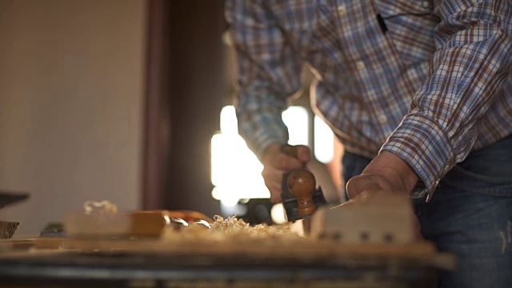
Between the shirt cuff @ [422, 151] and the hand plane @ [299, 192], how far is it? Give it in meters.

Roughly 0.24 metres in a straight line.

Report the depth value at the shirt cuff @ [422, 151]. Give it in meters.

Roughly 1.50 metres.

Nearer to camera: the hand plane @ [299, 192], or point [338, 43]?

The hand plane @ [299, 192], it seems.

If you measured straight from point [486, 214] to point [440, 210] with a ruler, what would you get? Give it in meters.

They're about 0.09 metres apart.

